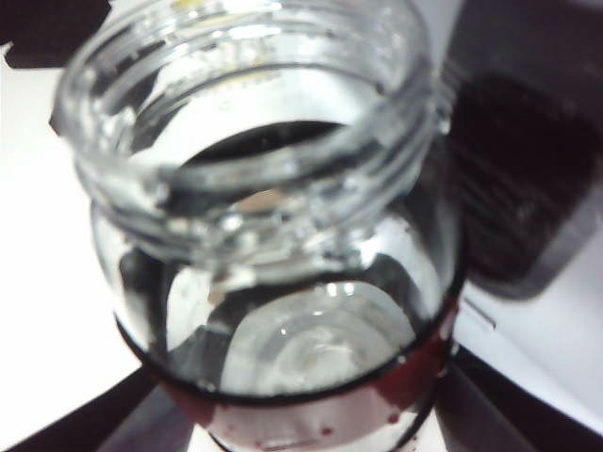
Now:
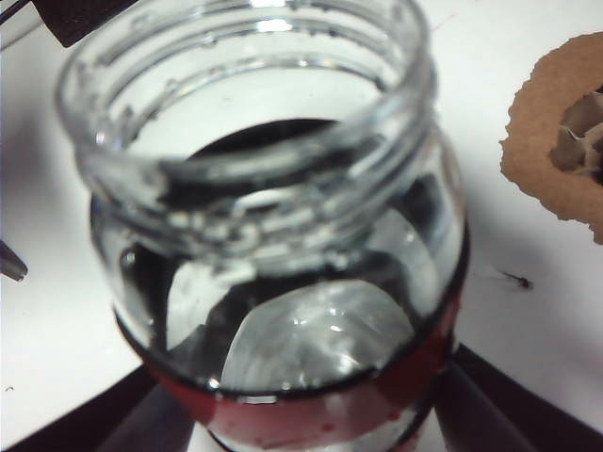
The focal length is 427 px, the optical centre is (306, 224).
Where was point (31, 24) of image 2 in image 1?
out of view
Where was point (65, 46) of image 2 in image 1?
out of view
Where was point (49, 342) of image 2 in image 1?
out of view
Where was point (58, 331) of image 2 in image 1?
out of view
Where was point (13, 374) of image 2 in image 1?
out of view
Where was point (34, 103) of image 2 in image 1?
out of view
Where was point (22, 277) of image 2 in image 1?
out of view
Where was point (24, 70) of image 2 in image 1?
out of view
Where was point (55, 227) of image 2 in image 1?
out of view
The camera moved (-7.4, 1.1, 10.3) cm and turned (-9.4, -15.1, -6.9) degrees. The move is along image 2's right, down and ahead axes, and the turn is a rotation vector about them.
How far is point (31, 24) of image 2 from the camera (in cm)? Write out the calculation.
Same point in image 1: out of view, so can't triangulate
Depth ≈ 32.9 cm
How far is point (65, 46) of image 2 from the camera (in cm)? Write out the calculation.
Same point in image 1: out of view, so can't triangulate
Depth ≈ 30.3 cm
